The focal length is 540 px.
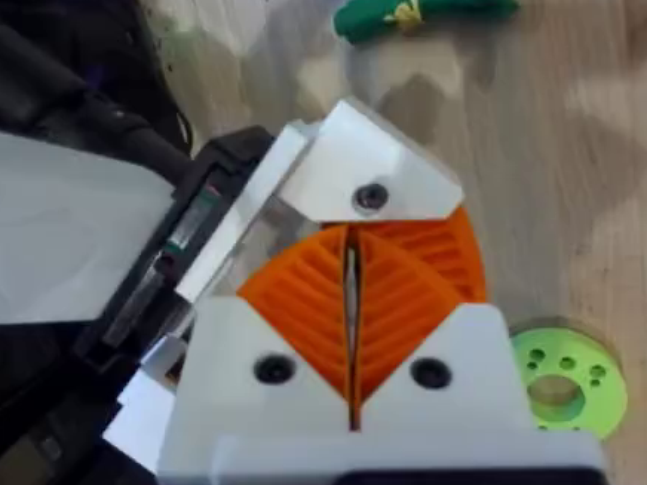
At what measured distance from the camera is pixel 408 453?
0.098 m

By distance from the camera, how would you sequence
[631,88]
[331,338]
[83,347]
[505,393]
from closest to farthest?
1. [505,393]
2. [331,338]
3. [83,347]
4. [631,88]

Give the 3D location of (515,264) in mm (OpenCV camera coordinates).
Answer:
(126, 15, 353)

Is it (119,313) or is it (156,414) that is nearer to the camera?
(119,313)

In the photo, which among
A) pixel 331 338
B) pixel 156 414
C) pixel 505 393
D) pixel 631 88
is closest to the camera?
pixel 505 393

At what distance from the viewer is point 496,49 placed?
313mm

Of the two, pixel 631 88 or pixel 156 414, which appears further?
pixel 631 88

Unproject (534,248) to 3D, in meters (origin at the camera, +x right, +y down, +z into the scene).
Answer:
(0.136, 0.004, 0.346)

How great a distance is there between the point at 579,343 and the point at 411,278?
0.239m

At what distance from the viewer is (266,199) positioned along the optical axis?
17.9 cm

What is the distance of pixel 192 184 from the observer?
0.586 ft

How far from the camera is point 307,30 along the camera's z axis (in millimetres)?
340

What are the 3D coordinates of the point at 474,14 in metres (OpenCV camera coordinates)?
(0.085, -0.130, 0.303)

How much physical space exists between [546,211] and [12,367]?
148.8 cm

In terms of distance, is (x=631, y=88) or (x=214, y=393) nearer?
(x=214, y=393)

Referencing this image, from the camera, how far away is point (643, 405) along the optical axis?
36.4 cm

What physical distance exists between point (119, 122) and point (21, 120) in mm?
32

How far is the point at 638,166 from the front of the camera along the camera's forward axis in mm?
313

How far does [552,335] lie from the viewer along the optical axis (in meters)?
0.350

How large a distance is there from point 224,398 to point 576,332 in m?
0.300

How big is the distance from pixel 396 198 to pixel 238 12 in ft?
0.746

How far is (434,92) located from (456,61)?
0.073ft

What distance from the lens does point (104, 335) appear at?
0.199 metres
